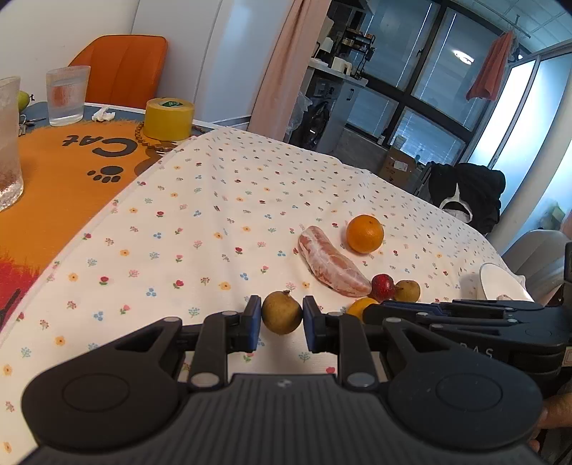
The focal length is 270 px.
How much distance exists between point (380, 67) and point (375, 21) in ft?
1.896

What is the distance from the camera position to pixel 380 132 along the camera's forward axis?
255.7cm

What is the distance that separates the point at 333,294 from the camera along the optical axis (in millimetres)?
226

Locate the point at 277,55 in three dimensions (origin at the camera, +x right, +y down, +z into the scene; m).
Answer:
(-0.028, -0.769, 0.923)

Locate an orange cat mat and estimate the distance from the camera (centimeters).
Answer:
[71, 168], 23.9 centimeters

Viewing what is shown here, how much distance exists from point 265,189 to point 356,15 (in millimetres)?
2961

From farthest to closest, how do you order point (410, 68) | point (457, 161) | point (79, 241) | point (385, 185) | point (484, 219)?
point (457, 161) > point (410, 68) > point (484, 219) > point (385, 185) > point (79, 241)

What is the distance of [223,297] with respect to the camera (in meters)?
0.179

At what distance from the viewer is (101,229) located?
0.609 ft

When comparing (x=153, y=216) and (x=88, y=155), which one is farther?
(x=88, y=155)

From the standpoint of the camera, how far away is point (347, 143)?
2683 mm

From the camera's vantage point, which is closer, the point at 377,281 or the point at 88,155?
the point at 377,281

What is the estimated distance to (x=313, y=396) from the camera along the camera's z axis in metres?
0.052

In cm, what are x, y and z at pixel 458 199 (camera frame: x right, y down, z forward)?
(82.7, -18.7, 105.5)

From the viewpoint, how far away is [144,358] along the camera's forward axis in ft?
0.206

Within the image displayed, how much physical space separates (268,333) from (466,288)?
294mm

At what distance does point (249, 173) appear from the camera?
1.125ft

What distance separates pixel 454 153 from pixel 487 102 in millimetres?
704
